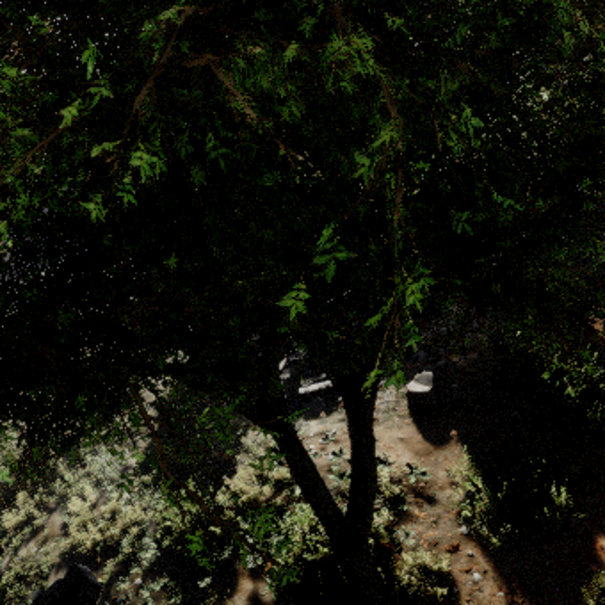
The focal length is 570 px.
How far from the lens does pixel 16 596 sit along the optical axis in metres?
8.49

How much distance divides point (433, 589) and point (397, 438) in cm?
263

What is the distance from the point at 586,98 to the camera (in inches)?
174

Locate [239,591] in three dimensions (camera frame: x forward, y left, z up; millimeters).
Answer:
(7543, 873, -3859)

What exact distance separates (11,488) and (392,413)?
7.28 metres

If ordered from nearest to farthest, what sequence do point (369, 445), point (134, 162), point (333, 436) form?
point (134, 162) < point (369, 445) < point (333, 436)

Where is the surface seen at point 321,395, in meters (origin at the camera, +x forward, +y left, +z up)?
(10.83, -0.31, -1.78)

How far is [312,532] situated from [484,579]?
2.16 metres

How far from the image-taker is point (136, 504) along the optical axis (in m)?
9.35

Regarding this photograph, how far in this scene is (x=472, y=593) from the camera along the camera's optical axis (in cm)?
684

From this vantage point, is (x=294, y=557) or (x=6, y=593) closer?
(x=294, y=557)

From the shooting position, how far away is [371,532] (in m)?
7.50

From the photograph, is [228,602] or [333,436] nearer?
[228,602]

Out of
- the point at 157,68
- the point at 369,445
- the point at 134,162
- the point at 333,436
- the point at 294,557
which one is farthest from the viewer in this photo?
the point at 333,436

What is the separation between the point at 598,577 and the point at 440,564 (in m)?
1.72

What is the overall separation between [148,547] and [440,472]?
177 inches

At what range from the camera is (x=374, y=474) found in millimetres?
6243

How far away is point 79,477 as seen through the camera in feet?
34.4

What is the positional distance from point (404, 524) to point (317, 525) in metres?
1.18

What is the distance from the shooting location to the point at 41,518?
9.74 metres

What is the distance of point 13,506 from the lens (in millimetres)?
10221

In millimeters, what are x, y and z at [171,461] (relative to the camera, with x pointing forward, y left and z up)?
(10013, 2369, -2845)
